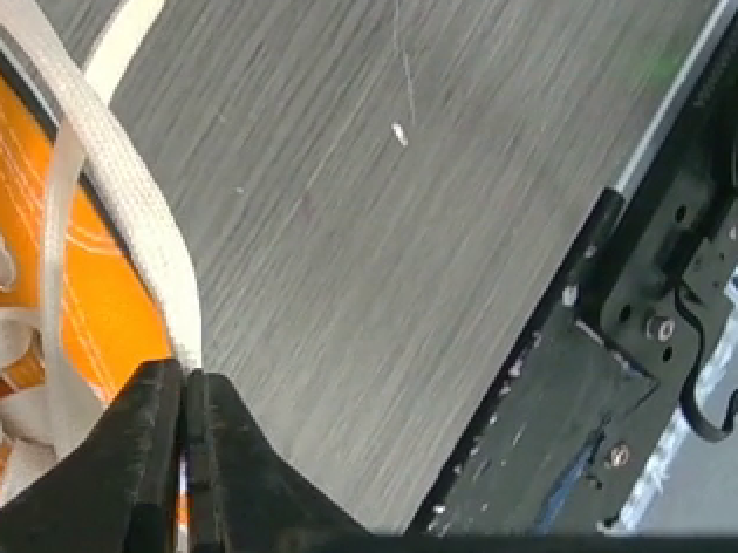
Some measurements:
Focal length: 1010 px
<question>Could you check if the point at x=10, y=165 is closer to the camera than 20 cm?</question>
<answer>Yep.</answer>
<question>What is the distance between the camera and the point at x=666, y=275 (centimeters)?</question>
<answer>38.3 cm.</answer>
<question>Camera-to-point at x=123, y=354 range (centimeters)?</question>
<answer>17.4 cm.</answer>
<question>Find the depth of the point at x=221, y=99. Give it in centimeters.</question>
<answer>23.5 cm.</answer>
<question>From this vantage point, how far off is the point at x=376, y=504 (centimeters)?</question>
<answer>32.6 cm.</answer>
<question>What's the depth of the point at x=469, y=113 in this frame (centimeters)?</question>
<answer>29.8 cm.</answer>
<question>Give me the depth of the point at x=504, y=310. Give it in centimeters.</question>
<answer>34.0 cm.</answer>
